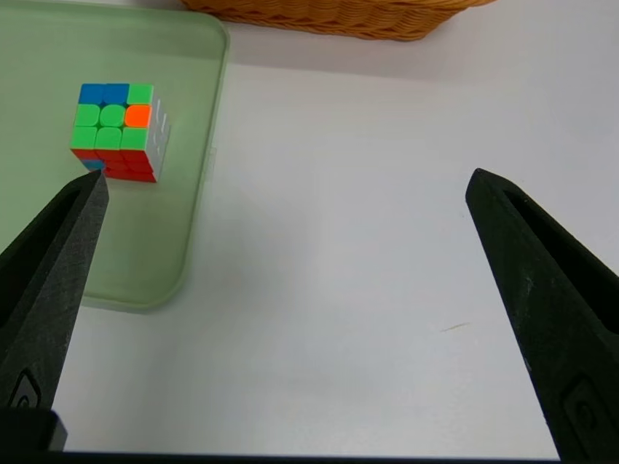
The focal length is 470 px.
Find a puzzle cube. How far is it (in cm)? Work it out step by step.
Location: (119, 126)
Edges: (114, 177), (127, 83)
Apparent size = √((127 - 114)² + (177 - 83)²) = 95 px
Actual size ≈ 7.4 cm
Distance = focal length · actual size / apparent size = 470 · 7.4 / 95 = 36.6 cm
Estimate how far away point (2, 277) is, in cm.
8.1
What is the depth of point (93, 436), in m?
0.321
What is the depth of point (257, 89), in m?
0.416
